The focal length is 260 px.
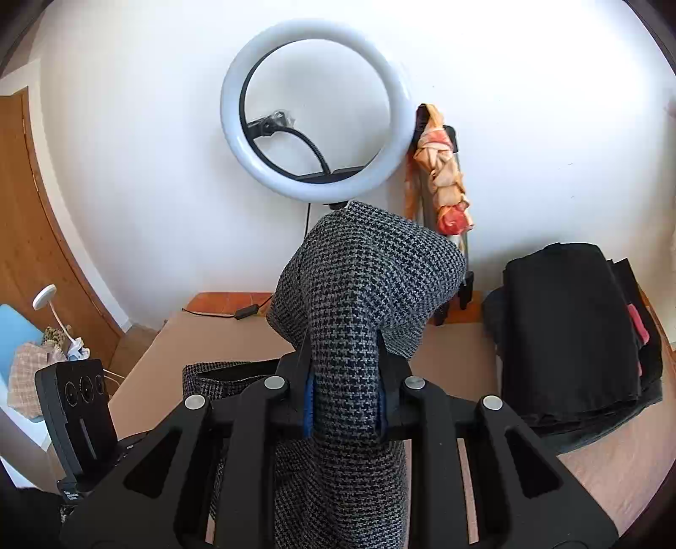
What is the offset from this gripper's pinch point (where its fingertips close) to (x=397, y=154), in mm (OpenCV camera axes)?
(66, -166, 144)

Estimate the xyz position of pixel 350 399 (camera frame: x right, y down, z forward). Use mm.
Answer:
(4, 40, 74)

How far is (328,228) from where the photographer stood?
108 millimetres

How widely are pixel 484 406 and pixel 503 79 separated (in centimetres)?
37.7

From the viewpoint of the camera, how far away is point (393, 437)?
0.062 m

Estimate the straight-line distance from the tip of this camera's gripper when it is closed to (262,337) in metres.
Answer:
0.397

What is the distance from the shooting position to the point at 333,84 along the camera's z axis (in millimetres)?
301

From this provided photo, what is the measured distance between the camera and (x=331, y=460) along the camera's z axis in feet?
0.225

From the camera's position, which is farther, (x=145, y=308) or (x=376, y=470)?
(x=145, y=308)

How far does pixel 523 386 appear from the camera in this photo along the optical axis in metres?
0.181

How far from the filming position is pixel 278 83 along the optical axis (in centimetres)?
31.7

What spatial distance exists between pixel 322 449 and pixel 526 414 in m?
0.211

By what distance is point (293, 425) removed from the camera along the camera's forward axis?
0.202 ft

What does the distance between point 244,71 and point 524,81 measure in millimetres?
362

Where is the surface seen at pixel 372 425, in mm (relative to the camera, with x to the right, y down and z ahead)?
(10, 48, 69)

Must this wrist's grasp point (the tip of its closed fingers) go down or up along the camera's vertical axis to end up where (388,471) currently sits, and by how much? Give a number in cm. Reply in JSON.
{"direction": "down", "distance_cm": 2.9}

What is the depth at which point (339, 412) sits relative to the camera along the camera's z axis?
0.073 meters

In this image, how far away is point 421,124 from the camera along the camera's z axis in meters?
0.254

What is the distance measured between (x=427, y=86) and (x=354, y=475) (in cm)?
38.6

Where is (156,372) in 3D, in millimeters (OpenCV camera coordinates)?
(-416, 237, 458)

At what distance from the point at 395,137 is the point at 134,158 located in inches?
26.12

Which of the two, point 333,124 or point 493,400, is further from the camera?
point 333,124

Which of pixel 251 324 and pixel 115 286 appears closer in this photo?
pixel 251 324

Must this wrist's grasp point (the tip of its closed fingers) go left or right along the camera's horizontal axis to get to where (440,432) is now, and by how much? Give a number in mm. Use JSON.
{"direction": "right", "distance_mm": 25}

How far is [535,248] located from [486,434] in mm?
408

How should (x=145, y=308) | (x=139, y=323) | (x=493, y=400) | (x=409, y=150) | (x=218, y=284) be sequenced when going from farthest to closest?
(x=139, y=323) > (x=145, y=308) > (x=218, y=284) > (x=409, y=150) > (x=493, y=400)

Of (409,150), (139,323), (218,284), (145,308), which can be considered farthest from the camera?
(139,323)
